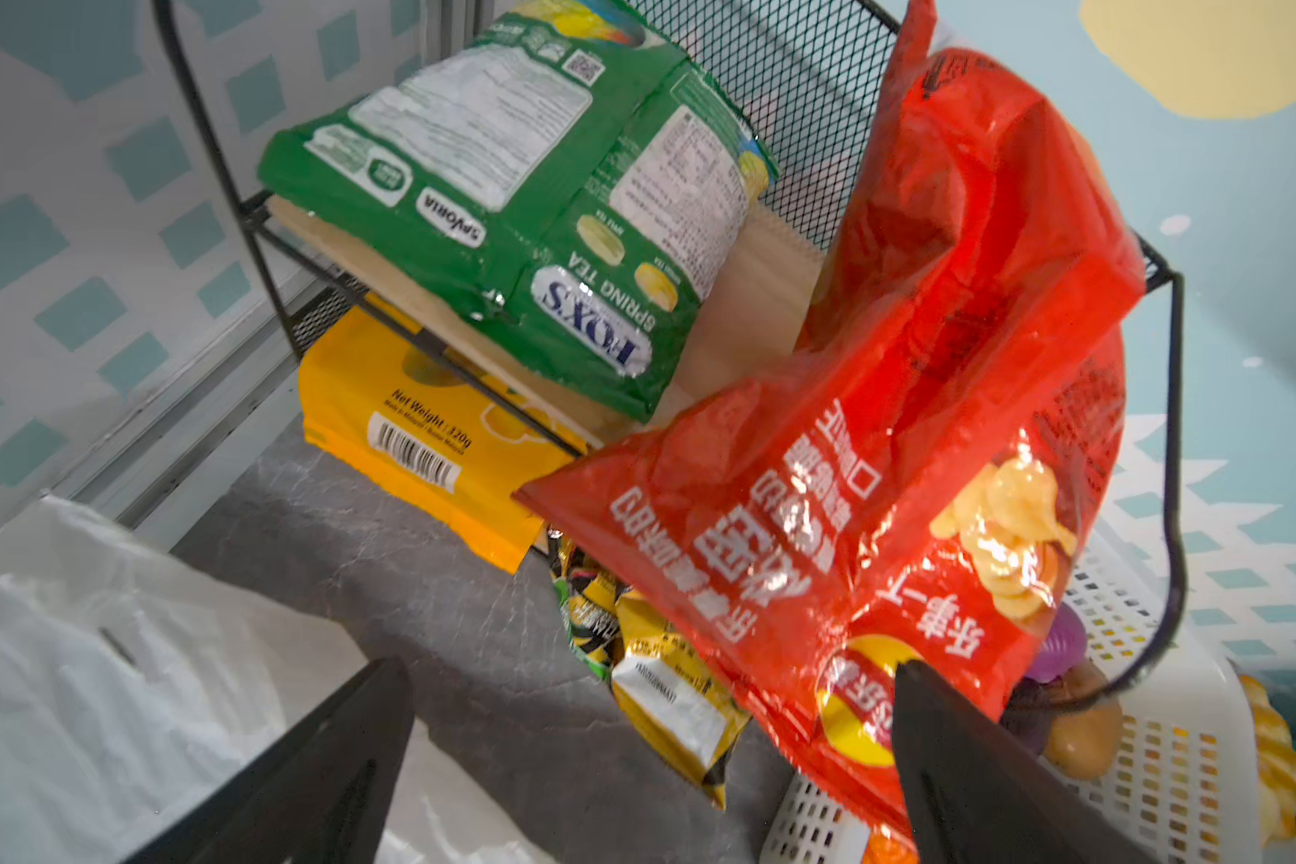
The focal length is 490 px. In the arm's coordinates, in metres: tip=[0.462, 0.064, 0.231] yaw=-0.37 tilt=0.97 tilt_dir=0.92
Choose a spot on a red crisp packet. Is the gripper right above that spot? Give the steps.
Red crisp packet: pixel (847, 522)
Spot straight below the gripper: (495, 673)
Gap right in the picture ≈ 0.062 m
Gap up in the picture ≈ 0.037 m
Picture right, in the arm's axes = (cos(yaw), sin(yaw)) = (cos(-0.37), sin(-0.37)) = (0.932, -0.362)
Picture up, in the arm's axes = (-sin(yaw), cos(yaw)) = (0.362, 0.932)
Move = gap right × picture right + gap up × picture up = 0.062 × (0.932, -0.362) + 0.037 × (0.362, 0.932) = (0.071, 0.012) m
Goal = tip + move = (0.462, 0.064) + (0.071, 0.012) = (0.533, 0.076) m
Distance to move = √(0.071² + 0.012²) = 0.072 m
Lined up (within 0.02 m)? 0.072 ≥ 0.02, so no
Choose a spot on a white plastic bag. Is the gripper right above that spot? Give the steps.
White plastic bag: pixel (122, 675)
Spot straight below the gripper: (495, 673)
Gap right in the picture ≈ -0.140 m
Gap up in the picture ≈ 0.002 m
Picture right, in the arm's axes = (cos(yaw), sin(yaw)) = (cos(-0.37), sin(-0.37)) = (0.932, -0.362)
Picture up, in the arm's axes = (-sin(yaw), cos(yaw)) = (0.362, 0.932)
Move = gap right × picture right + gap up × picture up = -0.140 × (0.932, -0.362) + 0.002 × (0.362, 0.932) = (-0.130, 0.053) m
Goal = tip + move = (0.462, 0.064) + (-0.130, 0.053) = (0.332, 0.117) m
Distance to move = √((-0.130)² + 0.053²) = 0.140 m
Lined up (within 0.02 m)? 0.140 ≥ 0.02, so no
